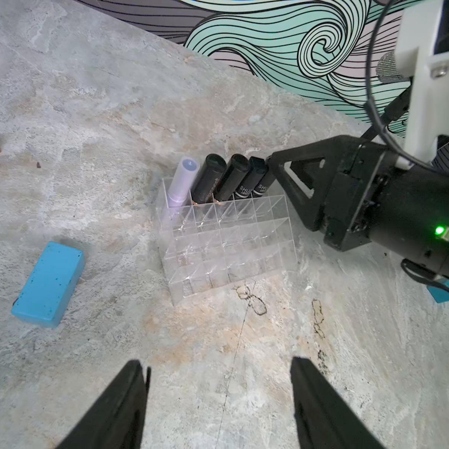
(1) the light blue block at pixel [42, 301] less than 0.1 meters from the end effector fingertips
Solution: nope
